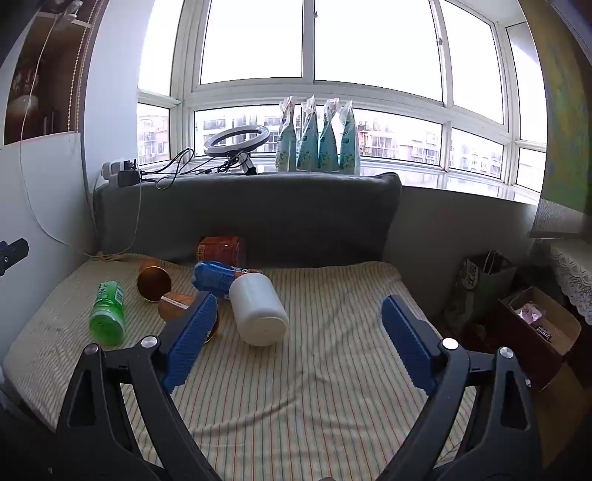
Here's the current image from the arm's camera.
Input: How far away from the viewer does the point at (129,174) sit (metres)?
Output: 0.47
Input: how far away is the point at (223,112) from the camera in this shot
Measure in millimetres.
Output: 1117
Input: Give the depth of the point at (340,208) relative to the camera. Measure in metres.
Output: 0.49
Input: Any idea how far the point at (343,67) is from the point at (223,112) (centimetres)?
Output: 73
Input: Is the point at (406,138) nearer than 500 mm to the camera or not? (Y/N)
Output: N.
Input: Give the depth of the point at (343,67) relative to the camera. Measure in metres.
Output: 1.02
